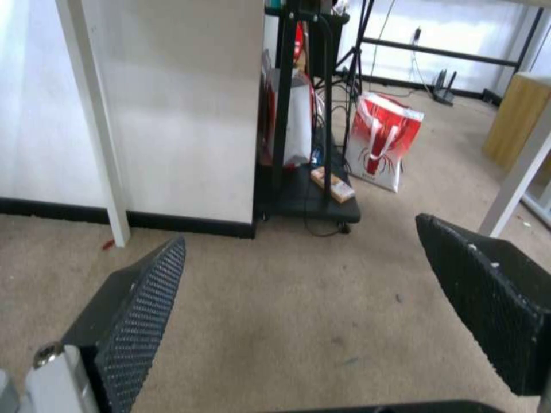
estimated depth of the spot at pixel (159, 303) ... 10 centimeters
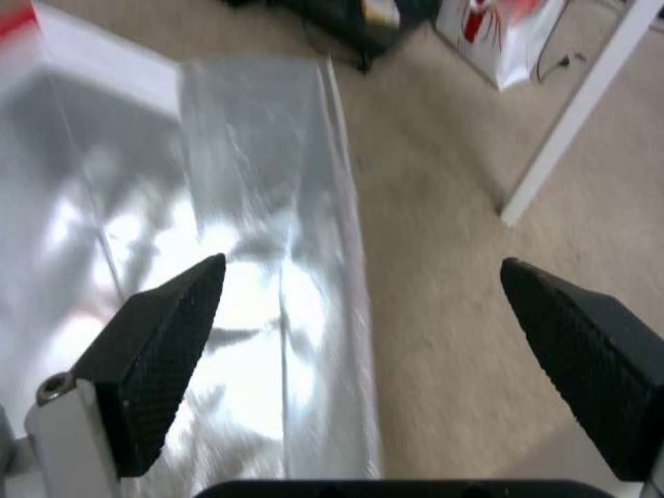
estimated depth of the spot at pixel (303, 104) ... 25 centimeters
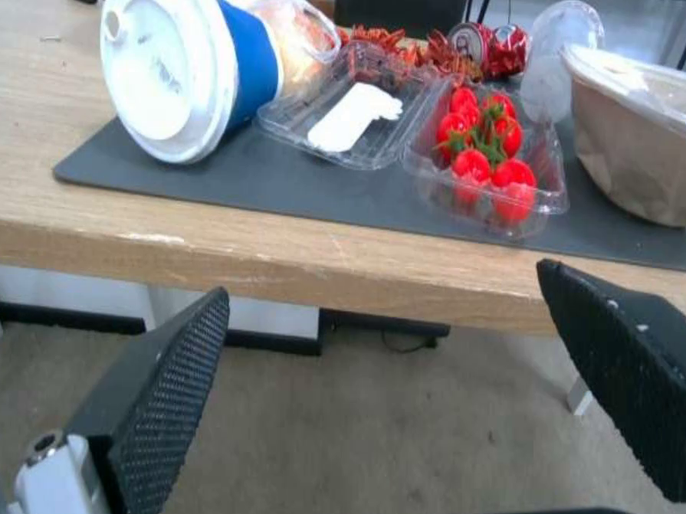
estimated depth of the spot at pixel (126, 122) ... 22 centimeters
